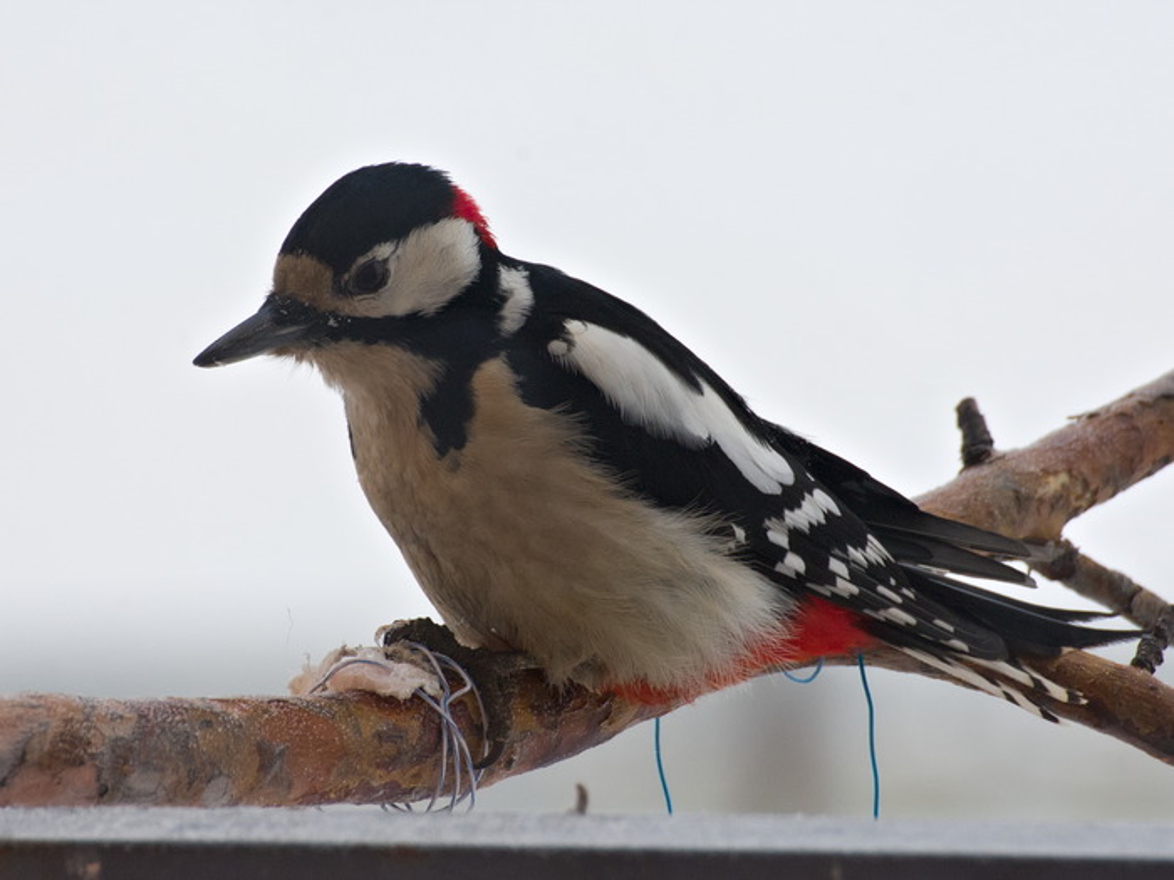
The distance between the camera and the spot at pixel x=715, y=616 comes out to 0.456 m.
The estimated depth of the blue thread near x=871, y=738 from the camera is 0.459 m.
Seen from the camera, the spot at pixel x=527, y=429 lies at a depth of 0.438 m.
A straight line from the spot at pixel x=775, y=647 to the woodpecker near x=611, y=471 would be 0.064 m long.
